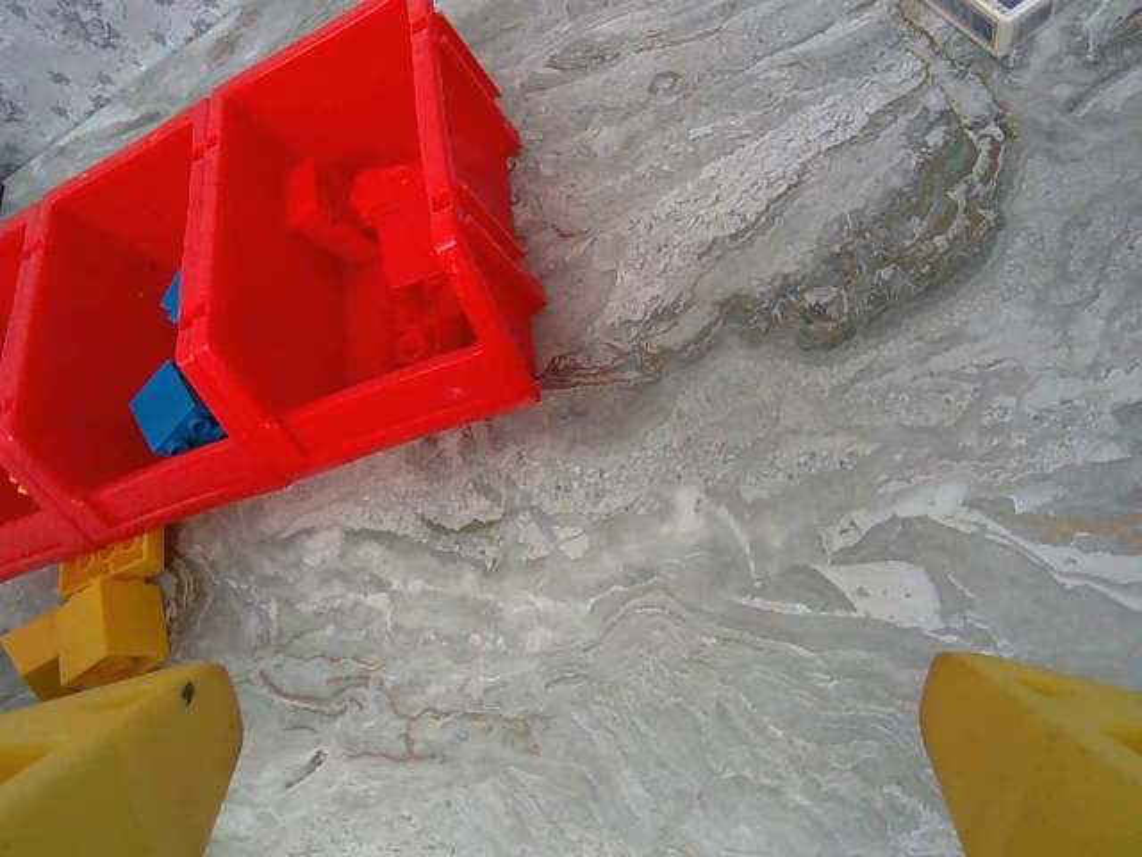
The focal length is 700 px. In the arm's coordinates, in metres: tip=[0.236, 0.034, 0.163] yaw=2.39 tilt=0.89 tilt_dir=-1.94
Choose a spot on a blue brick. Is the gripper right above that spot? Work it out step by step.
Blue brick: pixel (175, 420)
Going straight down, the gripper lands at: (779, 688)
Gap right in the image ~ -0.261 m
Gap up in the image ~ 0.124 m
Image right, in the arm's axes = (cos(yaw), sin(yaw)) = (cos(2.39), sin(2.39)) = (-0.731, 0.683)
Image up, in the arm's axes = (-sin(yaw), cos(yaw)) = (-0.683, -0.731)
Move = gap right * image right + gap up * image up = -0.261 * (-0.731, 0.683) + 0.124 * (-0.683, -0.731) = (0.106, -0.269) m
Target = tip + move = (0.236, 0.034) + (0.106, -0.269) = (0.342, -0.235) m
Length of the move = sqrt(0.106**2 + (-0.269)**2) = 0.289 m
Lined up (within 0.02 m)? 0.289 >= 0.02, so no
